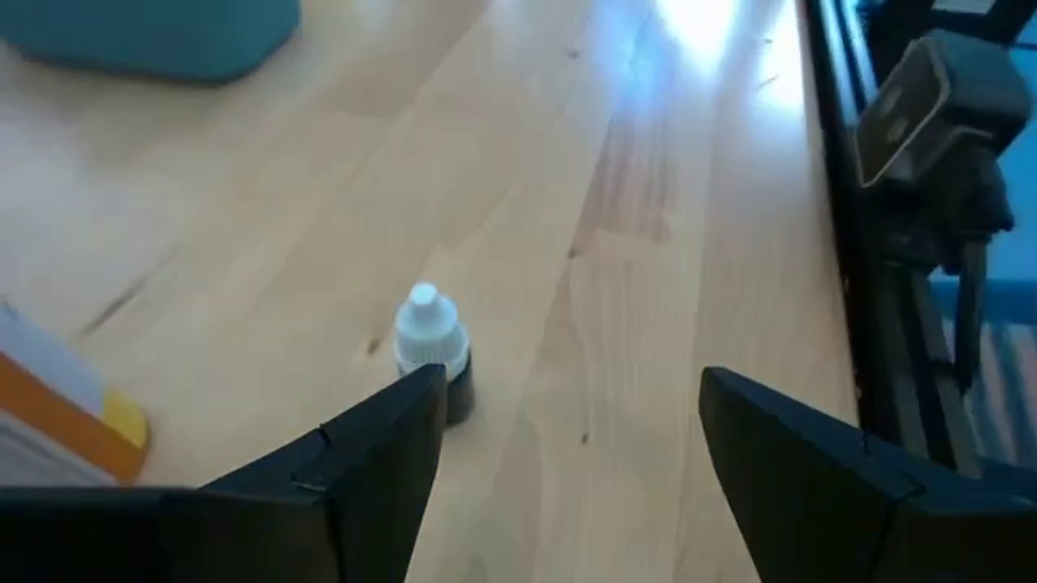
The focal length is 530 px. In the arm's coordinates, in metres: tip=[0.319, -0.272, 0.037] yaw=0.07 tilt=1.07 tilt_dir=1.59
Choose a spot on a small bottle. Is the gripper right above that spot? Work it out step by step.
Small bottle: at (430, 329)
Going straight down, the gripper lands at: (550, 467)
Error right in the picture ~ -0.031 m
Error up in the picture ~ 0.014 m
Picture right, in the arm's axes = (cos(yaw), sin(yaw)) = (cos(0.07), sin(0.07)) = (0.998, 0.070)
Picture up, in the arm's axes = (-sin(yaw), cos(yaw)) = (-0.070, 0.998)
Move = error right * picture right + error up * picture up = -0.031 * (0.998, 0.070) + 0.014 * (-0.070, 0.998) = (-0.032, 0.012) m
Target = tip + move = (0.319, -0.272) + (-0.032, 0.012) = (0.287, -0.260) m
Distance to move = sqrt((-0.032)**2 + 0.012**2) = 0.034 m
Lined up (within 0.02 m)? 0.034 >= 0.02, so no
